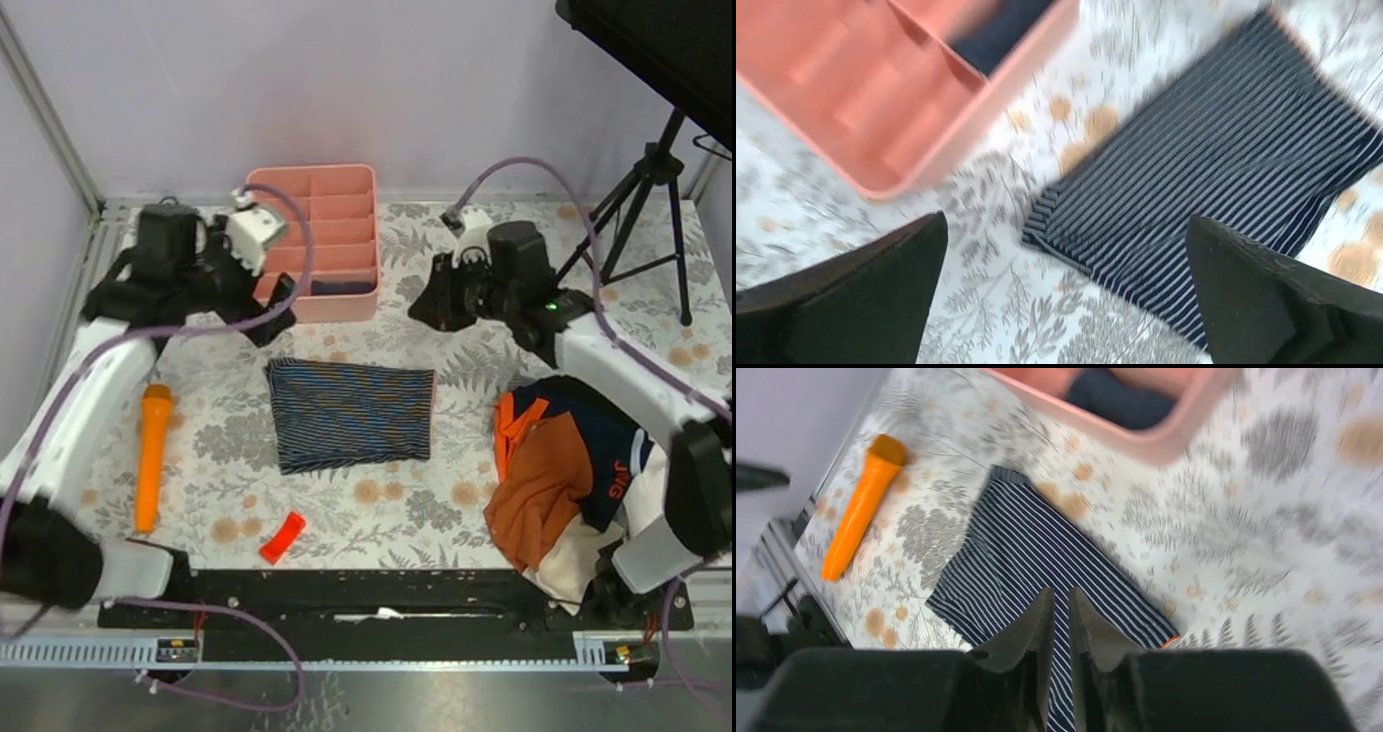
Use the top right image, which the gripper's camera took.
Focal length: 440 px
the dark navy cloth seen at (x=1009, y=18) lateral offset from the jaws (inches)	1.8 left
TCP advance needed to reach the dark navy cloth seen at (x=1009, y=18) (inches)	8.9
